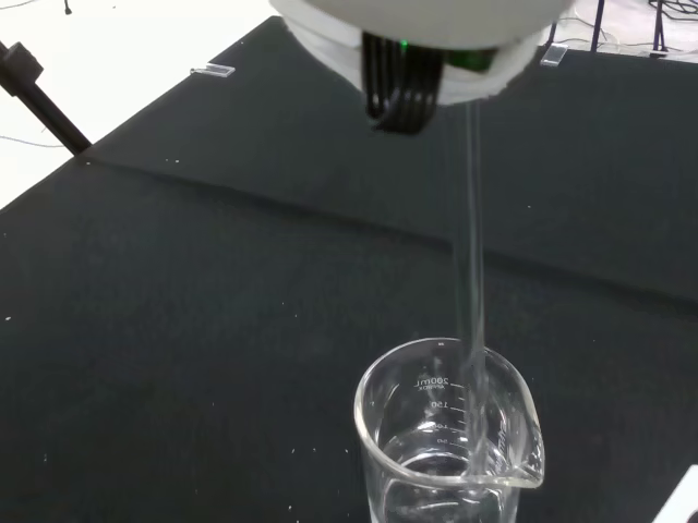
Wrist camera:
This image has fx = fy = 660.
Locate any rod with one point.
<472, 251>
